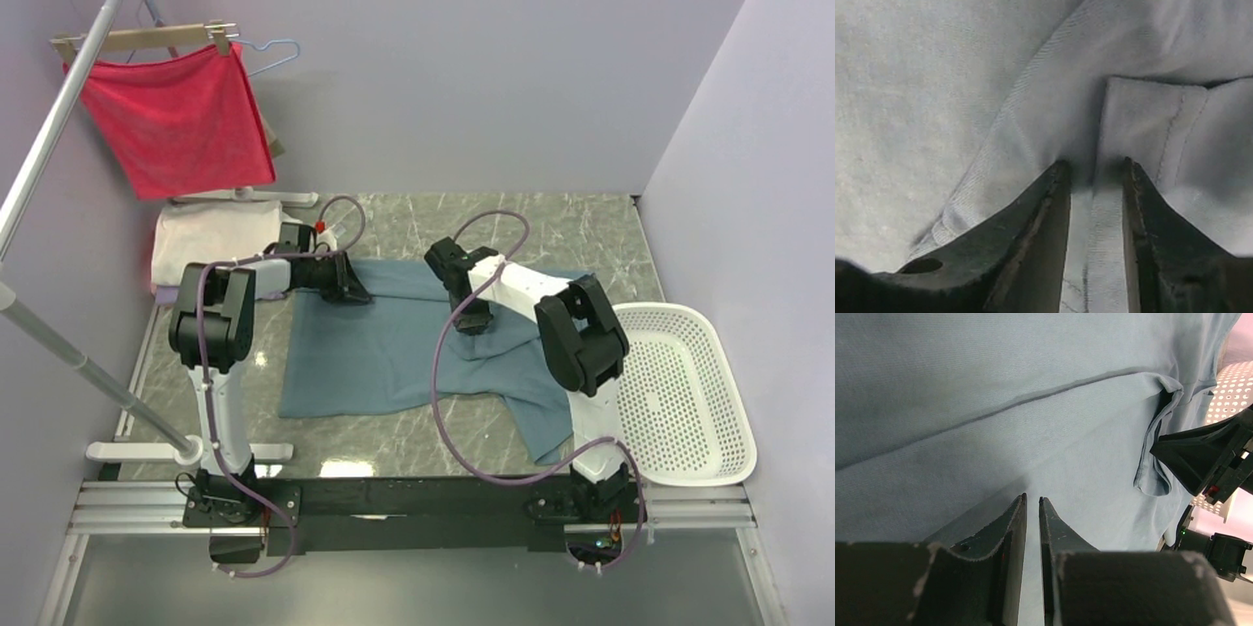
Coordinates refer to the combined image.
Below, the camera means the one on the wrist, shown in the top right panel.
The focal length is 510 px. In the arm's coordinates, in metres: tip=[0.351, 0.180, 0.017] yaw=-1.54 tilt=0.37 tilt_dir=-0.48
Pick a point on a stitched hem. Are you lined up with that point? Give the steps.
Stitched hem: at (1174, 127)
Where the gripper would land: (1095, 173)
Gap right in the image ~ 0.021 m
Gap up in the image ~ 0.018 m
Image right, in the arm's axes = (cos(yaw), sin(yaw)) = (cos(-1.54), sin(-1.54)) = (0.031, -1.000)
Image up, in the arm's axes = (-sin(yaw), cos(yaw)) = (1.000, 0.031)
Move = gap right * image right + gap up * image up = 0.021 * (0.031, -1.000) + 0.018 * (1.000, 0.031) = (0.019, -0.020) m
Goal = tip + move = (0.351, 0.180) + (0.019, -0.020) = (0.370, 0.160) m
Length of the move = sqrt(0.019**2 + (-0.020)**2) = 0.028 m
Lined up (within 0.02 m)? 0.028 >= 0.02, so no
